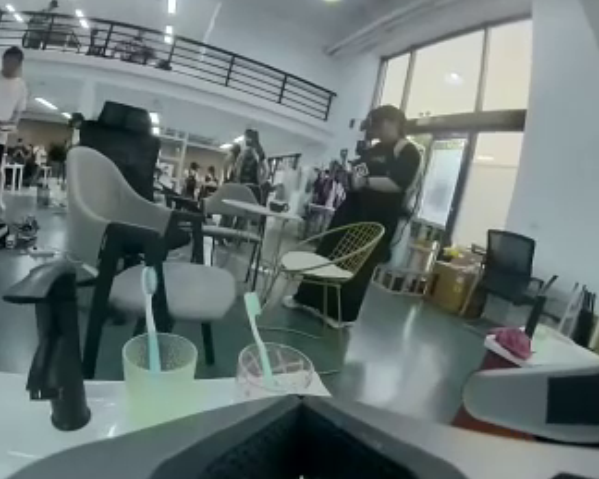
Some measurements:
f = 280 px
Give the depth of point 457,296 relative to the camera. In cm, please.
266.5 cm.
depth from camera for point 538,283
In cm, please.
216.7 cm.
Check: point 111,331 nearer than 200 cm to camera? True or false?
True.
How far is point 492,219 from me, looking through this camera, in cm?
334.8 cm.
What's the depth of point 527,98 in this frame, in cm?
280.0 cm.
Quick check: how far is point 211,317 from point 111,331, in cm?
82.5 cm.
